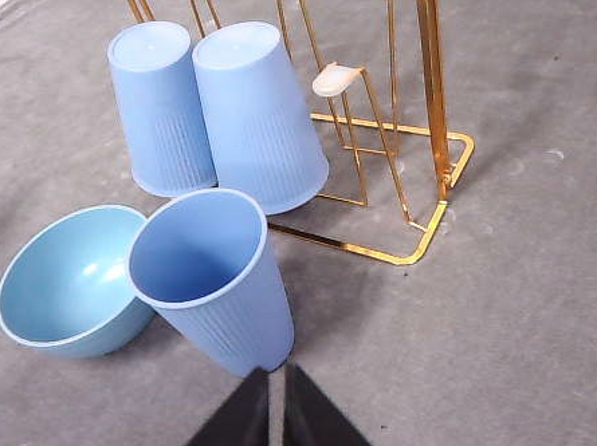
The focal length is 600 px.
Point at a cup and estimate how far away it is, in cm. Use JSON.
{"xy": [201, 257], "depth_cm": 37.0}
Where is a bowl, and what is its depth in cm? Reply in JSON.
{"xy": [67, 303], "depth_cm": 45.8}
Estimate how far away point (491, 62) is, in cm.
51.1
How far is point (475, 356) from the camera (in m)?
0.356
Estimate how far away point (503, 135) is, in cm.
45.5
